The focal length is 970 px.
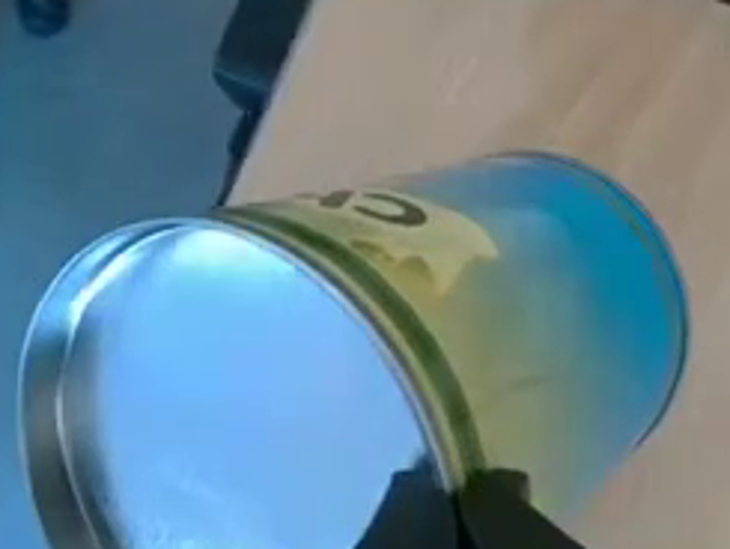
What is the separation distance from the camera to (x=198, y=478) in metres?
0.13

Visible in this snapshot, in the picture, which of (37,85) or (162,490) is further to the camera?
(37,85)

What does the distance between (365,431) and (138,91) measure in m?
1.08

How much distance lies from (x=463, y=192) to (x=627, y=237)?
3.8cm

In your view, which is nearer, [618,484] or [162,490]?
[162,490]

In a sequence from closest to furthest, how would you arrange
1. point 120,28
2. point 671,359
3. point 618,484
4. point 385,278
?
1. point 385,278
2. point 671,359
3. point 618,484
4. point 120,28

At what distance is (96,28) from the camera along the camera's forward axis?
115.0 cm

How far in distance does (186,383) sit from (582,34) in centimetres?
13.3

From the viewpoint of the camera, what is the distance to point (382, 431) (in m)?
0.11

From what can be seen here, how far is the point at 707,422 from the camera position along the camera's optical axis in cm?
20.6

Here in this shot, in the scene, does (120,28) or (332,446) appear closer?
(332,446)

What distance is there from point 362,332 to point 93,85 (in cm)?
110.0

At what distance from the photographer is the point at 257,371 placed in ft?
0.40

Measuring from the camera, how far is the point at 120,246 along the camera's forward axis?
11.9cm

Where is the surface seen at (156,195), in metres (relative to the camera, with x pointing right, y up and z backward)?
(-0.239, 0.088, -1.120)

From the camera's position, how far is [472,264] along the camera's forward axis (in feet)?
0.41

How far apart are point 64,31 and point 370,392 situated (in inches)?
44.71

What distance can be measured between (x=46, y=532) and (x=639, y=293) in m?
0.10

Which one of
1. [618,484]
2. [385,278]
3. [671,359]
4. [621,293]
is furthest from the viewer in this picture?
[618,484]

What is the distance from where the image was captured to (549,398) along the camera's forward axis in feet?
0.41

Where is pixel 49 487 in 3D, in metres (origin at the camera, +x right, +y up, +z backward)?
(-0.044, -0.030, -0.132)

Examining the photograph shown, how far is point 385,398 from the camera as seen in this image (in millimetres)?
113

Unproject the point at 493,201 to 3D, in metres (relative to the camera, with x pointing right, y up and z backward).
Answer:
(0.019, 0.011, -0.145)
